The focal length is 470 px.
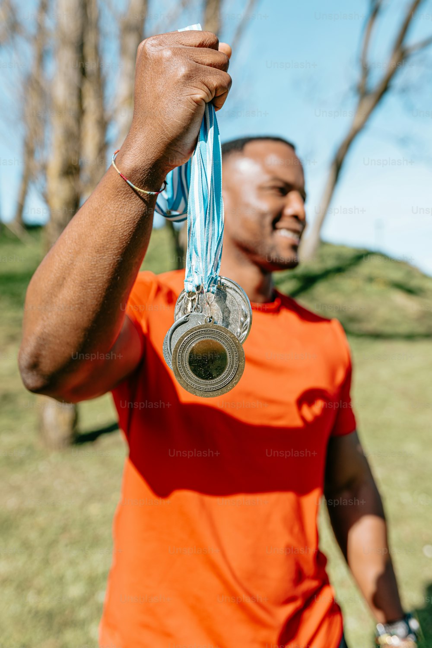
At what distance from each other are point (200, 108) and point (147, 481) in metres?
1.30

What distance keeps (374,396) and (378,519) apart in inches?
319

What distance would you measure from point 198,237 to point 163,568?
4.07 ft

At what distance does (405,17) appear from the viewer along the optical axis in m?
13.6

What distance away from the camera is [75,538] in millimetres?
5086

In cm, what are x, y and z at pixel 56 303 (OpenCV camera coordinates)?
(-41, -5, 119)

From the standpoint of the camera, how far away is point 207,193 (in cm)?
126

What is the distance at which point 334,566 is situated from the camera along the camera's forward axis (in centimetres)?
490

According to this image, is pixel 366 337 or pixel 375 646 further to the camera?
pixel 366 337

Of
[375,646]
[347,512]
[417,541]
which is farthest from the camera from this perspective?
[417,541]

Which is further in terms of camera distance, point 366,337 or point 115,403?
point 366,337

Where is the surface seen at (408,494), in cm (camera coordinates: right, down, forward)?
(255, 227, 619)

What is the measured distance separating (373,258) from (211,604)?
17065 millimetres

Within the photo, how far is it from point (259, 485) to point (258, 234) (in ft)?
3.48

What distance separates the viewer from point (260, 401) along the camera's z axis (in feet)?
6.04

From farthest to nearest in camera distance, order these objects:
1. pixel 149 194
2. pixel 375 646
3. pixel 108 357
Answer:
pixel 375 646 → pixel 108 357 → pixel 149 194

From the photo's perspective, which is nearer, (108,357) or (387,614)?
(108,357)

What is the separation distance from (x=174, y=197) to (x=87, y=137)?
5.99m

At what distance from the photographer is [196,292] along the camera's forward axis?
127 centimetres

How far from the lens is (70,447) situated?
22.4ft

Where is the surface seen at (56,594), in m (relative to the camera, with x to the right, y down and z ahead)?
(-1.47, 2.50, 4.30)

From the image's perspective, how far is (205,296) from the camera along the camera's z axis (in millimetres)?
1272

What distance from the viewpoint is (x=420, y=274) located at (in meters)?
17.3
